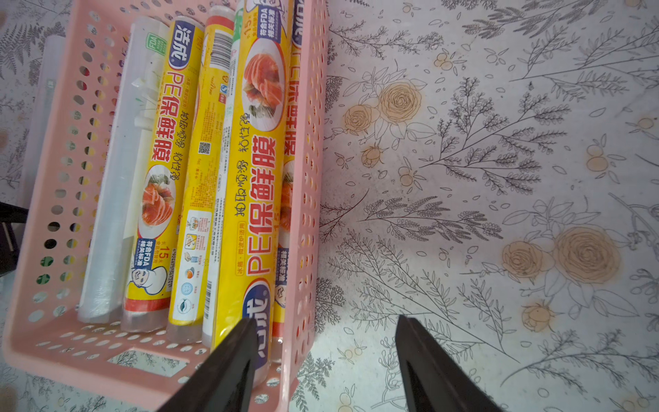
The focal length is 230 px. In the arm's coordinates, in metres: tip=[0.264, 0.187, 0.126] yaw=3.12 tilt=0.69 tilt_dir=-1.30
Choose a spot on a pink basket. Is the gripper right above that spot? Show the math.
Pink basket: pixel (309, 179)
Where the gripper would land: (357, 291)
Offset right in the picture: about -0.029 m
Offset up in the picture: about 0.080 m
Picture right, in the arm's axes = (cos(yaw), sin(yaw)) = (cos(3.12), sin(3.12)) = (-1.000, 0.022)
Picture up, in the arm's axes = (-sin(yaw), cos(yaw)) = (-0.022, -1.000)
Move = offset right * picture right + offset up * picture up = -0.029 * (-1.000, 0.022) + 0.080 * (-0.022, -1.000) = (0.027, -0.081) m
Target = tip + move = (0.264, 0.187) + (0.027, -0.081) = (0.291, 0.106) m
Length of the move = sqrt(0.027^2 + (-0.081)^2) = 0.085 m
Lined up (within 0.02 m)? 0.085 >= 0.02, so no
